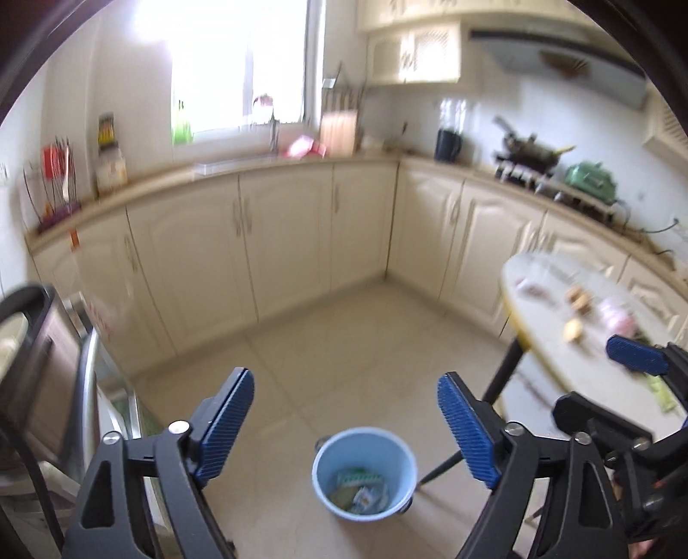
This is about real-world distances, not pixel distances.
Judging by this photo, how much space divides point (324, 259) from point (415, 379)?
0.715 metres

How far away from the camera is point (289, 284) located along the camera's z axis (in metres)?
1.275

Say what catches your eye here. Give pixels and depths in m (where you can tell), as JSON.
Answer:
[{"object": "cluttered counter", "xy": [240, 166]}, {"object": "pan", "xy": [529, 155], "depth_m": 0.979}, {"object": "light blue bin", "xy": [364, 472], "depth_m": 0.784}]

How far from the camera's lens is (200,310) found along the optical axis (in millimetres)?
1029

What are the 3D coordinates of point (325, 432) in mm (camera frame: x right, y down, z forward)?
(-90, 488, 1001)

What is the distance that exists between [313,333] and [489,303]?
94.9 centimetres

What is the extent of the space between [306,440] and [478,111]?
217.6 centimetres

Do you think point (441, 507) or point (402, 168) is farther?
point (402, 168)

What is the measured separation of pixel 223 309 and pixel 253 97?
1288mm

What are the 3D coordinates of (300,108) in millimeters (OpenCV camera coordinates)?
(-323, -1333, 1503)

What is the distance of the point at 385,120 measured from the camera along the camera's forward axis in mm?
1768

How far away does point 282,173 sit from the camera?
975 mm

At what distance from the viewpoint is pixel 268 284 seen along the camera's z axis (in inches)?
47.06

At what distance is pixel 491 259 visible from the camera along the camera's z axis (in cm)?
123.7

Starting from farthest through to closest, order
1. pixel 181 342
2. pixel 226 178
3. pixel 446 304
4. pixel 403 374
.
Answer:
pixel 446 304, pixel 403 374, pixel 181 342, pixel 226 178

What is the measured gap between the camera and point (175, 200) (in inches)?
30.02

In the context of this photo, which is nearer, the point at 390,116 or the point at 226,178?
the point at 226,178

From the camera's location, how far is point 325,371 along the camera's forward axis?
126.0cm
